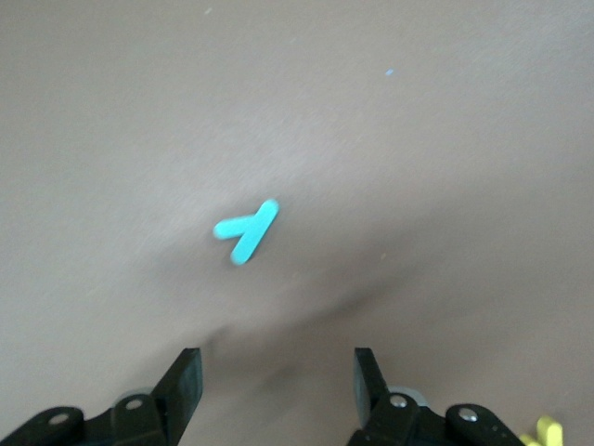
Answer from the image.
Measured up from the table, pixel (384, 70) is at zero millimetres.
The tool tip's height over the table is twenty-five millimetres.
